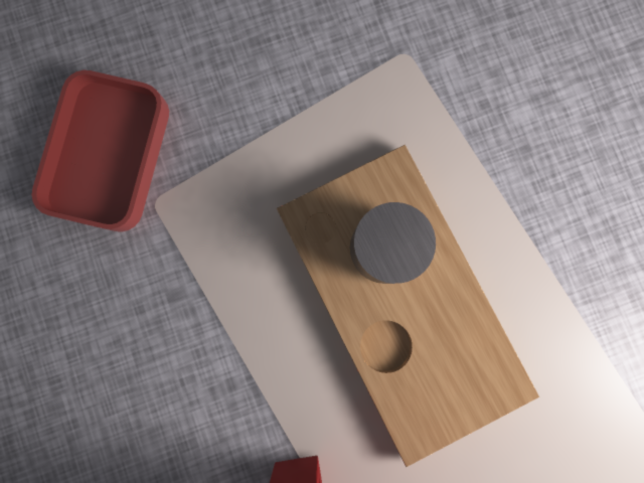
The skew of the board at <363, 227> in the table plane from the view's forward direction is 24 degrees.
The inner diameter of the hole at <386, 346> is 0.040 m.
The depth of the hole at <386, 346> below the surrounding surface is 0.009 m.
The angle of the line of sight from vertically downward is 5 degrees.
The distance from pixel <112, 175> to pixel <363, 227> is 0.221 m.
